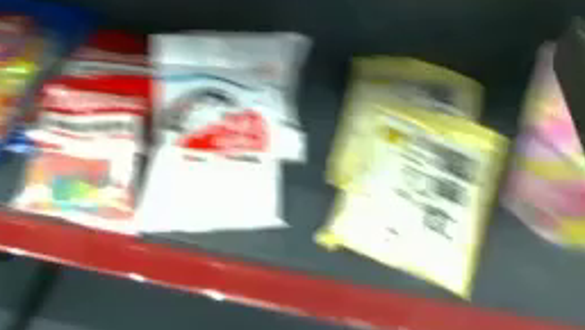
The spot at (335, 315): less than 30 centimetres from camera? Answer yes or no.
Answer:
no
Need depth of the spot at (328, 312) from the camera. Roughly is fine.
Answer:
Around 75 centimetres.
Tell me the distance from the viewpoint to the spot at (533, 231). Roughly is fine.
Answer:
78 centimetres, roughly.
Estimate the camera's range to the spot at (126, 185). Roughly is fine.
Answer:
75 centimetres.
